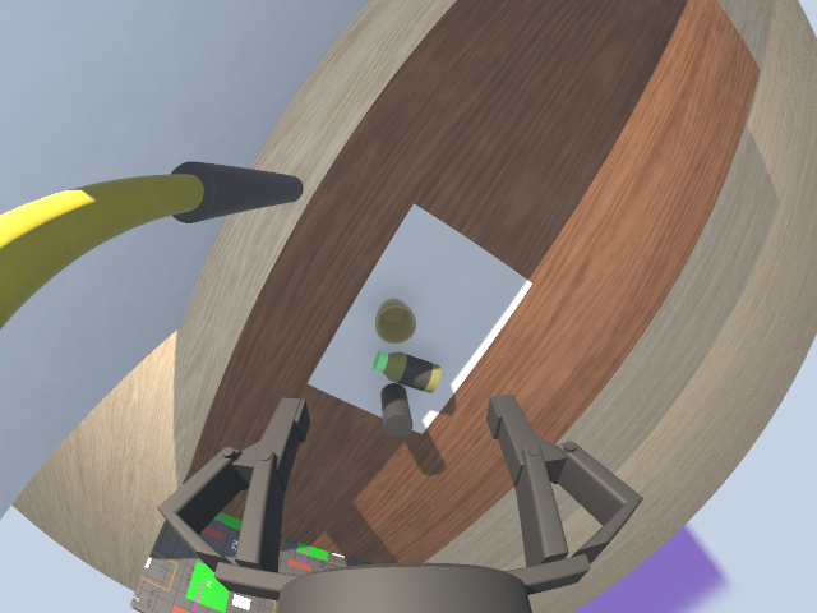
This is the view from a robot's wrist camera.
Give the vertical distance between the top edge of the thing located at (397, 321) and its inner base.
5 cm
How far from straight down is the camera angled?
20°
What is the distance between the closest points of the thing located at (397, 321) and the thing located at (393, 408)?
10 cm
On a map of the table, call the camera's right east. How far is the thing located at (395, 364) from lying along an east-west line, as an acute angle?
24°
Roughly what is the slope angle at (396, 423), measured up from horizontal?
1°
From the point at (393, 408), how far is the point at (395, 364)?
6 cm
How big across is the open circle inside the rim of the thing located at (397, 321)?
5 cm
